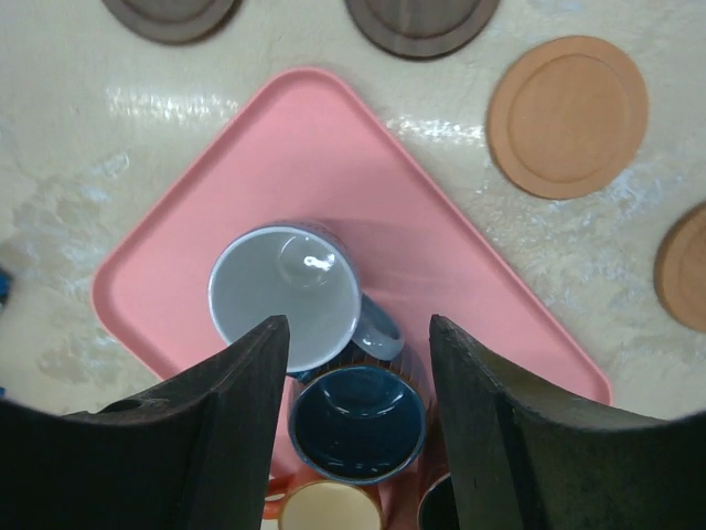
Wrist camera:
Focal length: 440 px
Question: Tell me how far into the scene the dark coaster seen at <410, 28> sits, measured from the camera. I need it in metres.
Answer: roughly 0.240 metres

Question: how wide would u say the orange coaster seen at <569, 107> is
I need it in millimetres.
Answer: roughly 90 millimetres

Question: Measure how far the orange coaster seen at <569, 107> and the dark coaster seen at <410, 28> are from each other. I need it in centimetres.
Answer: roughly 10.1 centimetres

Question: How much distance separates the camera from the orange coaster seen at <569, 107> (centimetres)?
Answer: roughly 24.7 centimetres

